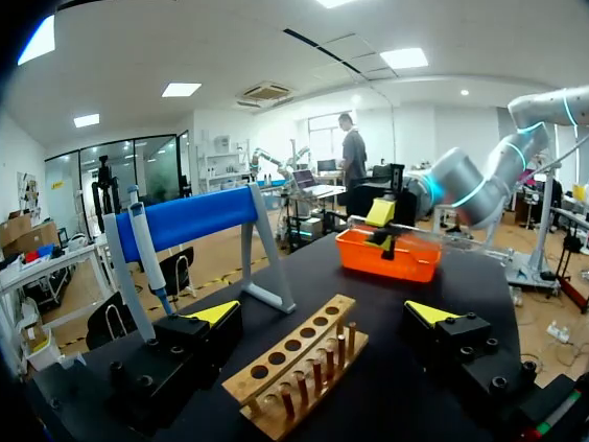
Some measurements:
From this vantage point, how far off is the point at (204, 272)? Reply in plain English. Approximately 235.6 centimeters.
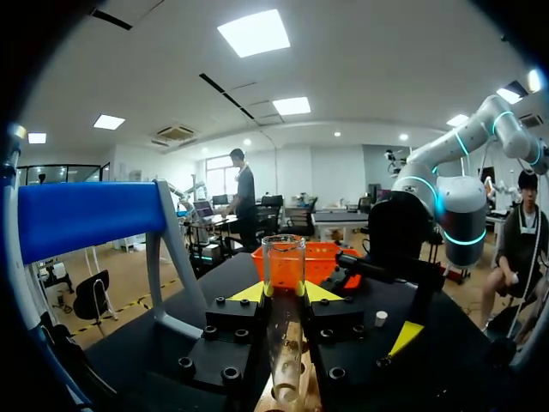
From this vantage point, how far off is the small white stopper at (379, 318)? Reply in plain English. Approximately 25.7 centimeters.
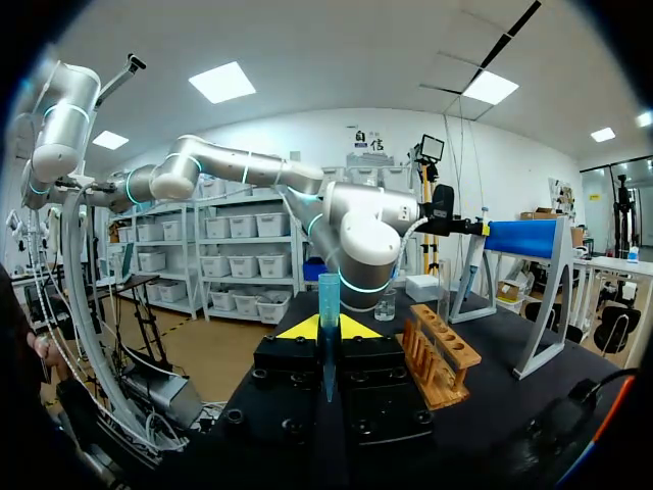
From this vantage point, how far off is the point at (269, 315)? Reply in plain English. Approximately 194.9 centimeters.
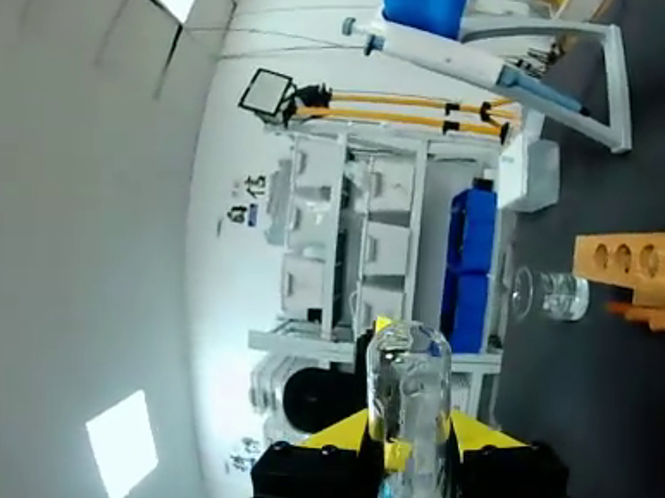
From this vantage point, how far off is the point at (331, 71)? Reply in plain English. Approximately 244.0 centimeters.
